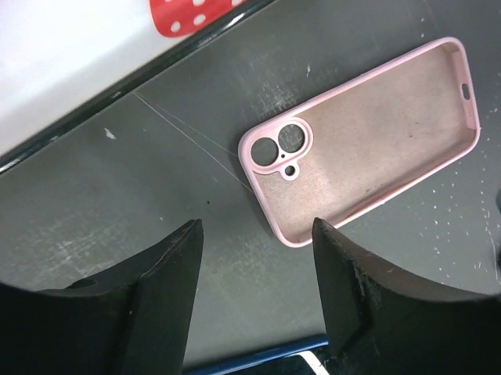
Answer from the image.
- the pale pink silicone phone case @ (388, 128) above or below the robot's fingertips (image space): above
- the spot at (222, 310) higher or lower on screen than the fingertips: lower
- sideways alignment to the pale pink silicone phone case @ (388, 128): right 3.3 in
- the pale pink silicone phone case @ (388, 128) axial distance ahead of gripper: 2.8 in
